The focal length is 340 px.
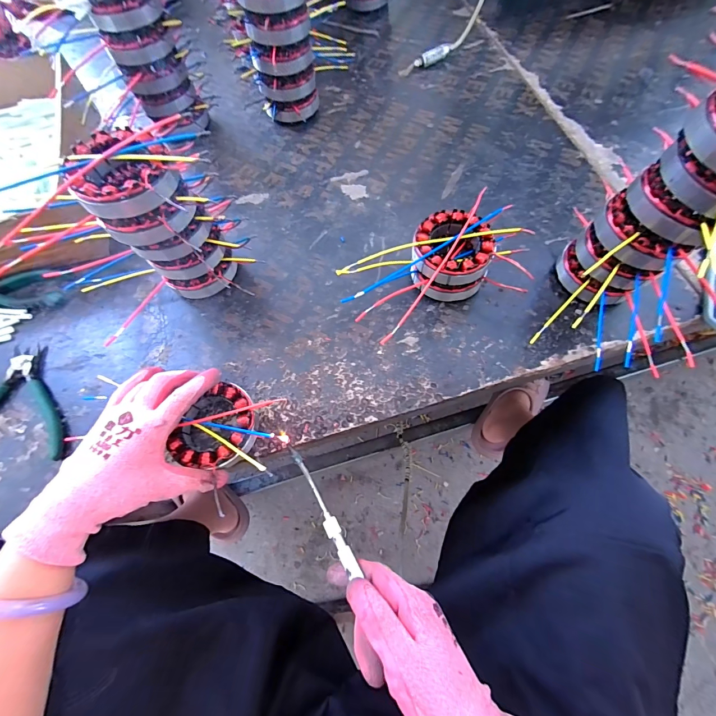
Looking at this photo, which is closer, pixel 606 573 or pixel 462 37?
pixel 606 573

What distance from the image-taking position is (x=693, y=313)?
383 millimetres

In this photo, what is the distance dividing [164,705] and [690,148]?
599 mm

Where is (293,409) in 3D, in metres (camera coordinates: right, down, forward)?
(-0.069, 0.056, 0.363)

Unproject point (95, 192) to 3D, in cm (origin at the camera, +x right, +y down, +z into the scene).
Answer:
(-21.1, -13.3, 27.2)

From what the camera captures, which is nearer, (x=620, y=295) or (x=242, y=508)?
(x=620, y=295)

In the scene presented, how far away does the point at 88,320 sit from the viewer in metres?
0.411

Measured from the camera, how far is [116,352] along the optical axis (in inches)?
15.59

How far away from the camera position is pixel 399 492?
831 mm

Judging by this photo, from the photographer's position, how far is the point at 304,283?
1.387 ft

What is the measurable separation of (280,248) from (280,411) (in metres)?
0.218

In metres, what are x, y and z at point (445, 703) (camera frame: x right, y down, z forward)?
(0.053, 0.211, 0.207)

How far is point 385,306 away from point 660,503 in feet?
1.038

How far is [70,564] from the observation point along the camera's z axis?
0.247 meters

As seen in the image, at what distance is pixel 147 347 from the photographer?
0.395 metres

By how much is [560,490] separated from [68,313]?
0.585 meters

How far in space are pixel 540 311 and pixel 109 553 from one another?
55.1 cm

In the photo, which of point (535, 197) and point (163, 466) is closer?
point (163, 466)

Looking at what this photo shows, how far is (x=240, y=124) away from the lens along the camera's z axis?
55.3 centimetres

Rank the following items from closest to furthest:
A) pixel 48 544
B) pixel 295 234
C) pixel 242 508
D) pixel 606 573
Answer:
pixel 48 544 < pixel 606 573 < pixel 295 234 < pixel 242 508

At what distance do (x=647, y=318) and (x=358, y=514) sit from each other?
2.260ft

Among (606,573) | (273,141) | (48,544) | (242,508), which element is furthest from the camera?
(242,508)

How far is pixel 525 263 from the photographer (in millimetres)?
426
